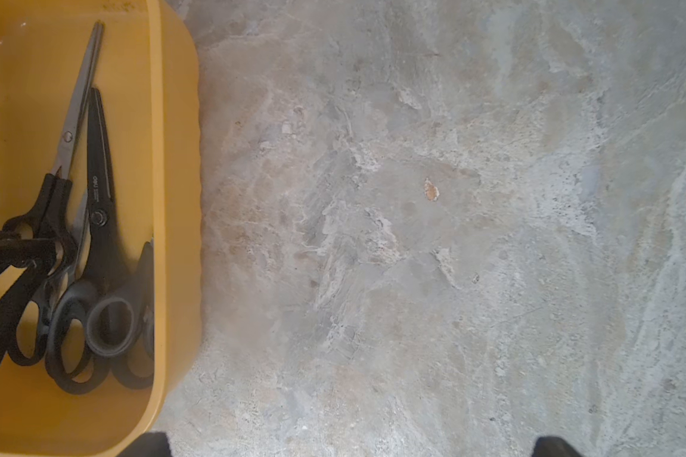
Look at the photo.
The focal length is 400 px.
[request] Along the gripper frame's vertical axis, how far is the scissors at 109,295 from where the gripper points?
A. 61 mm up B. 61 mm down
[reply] B
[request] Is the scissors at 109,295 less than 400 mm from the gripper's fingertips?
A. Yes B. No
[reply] A
